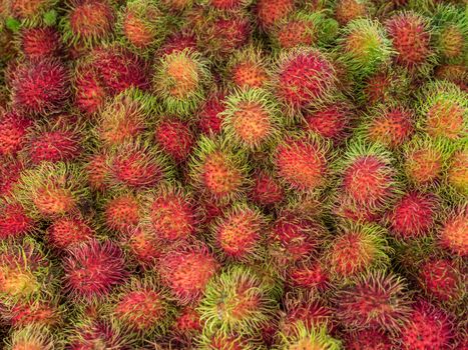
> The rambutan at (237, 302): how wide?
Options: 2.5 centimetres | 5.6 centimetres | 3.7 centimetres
5.6 centimetres
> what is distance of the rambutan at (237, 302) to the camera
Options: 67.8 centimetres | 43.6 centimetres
67.8 centimetres
